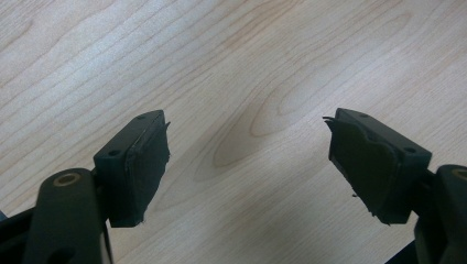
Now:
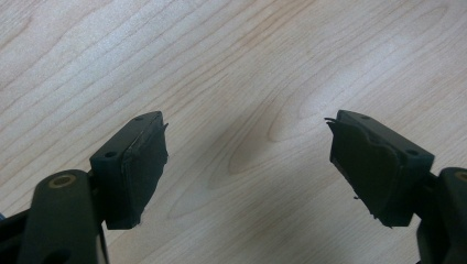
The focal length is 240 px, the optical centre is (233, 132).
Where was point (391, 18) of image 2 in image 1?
[361, 24]
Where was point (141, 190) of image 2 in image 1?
on the gripper
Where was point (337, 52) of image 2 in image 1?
[313, 54]
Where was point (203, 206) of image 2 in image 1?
[189, 198]
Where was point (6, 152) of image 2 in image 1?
[2, 145]
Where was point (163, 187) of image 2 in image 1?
hidden
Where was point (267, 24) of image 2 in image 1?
[248, 29]
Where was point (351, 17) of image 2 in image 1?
[325, 22]
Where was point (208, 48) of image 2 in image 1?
[194, 50]
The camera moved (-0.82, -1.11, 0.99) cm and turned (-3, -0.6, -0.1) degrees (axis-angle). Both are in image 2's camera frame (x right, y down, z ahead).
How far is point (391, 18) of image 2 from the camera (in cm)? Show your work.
Same point in image 1: (361, 24)
Lens distortion: small
Corrected for the turn = (361, 24) rotated by (3, 0.6, 0.1) degrees = (368, 8)
Parallax in x = 368 - 391 = -23 px
Pixels from centre = 368 - 233 = 135 px
Depth = (focal length × move right - pixels from centre × move ahead) / parallax = (240 × (-0.82) - 135 × 0.99) / (-23) = (-196.8 - 133.65) / (-23) = -330.45 / (-23) = 14.4 cm
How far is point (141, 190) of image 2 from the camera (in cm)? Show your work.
Same point in image 1: it moves with the camera, so can't triangulate
Depth ≈ 7.9 cm
